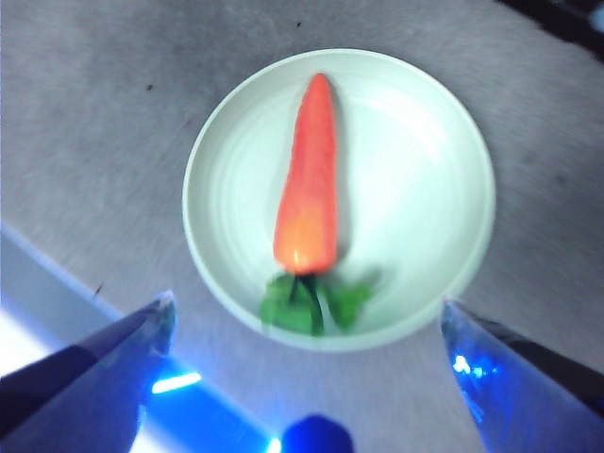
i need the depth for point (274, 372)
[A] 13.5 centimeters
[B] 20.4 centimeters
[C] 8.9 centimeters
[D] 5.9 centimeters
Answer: [C]
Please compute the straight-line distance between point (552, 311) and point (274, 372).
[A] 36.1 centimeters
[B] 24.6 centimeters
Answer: [B]
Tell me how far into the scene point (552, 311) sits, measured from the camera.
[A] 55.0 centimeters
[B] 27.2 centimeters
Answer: [B]
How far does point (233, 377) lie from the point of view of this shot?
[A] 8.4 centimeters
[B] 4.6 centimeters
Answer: [A]
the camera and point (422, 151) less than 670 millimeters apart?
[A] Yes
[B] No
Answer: [A]
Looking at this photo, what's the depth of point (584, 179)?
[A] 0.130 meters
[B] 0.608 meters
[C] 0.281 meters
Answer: [C]
